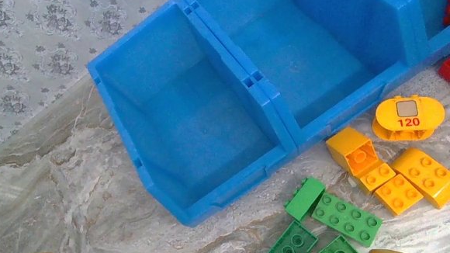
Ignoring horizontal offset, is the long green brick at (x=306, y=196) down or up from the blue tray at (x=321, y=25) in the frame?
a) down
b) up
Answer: a) down
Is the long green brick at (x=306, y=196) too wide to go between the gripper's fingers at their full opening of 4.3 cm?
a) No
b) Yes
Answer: a) No
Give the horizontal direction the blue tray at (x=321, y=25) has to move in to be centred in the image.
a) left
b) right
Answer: a) left
